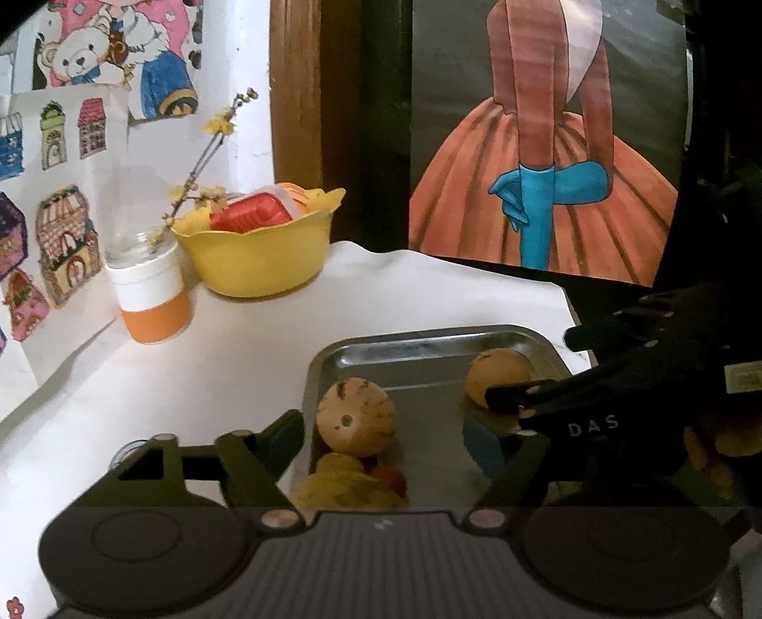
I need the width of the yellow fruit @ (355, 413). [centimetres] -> My estimate is 4.8 cm.
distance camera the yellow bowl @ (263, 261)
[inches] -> It's 13.6 in away.
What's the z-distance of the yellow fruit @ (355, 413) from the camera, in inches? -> About 8.0 in.
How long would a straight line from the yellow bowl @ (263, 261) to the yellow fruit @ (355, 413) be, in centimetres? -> Straight line: 21.5 cm.
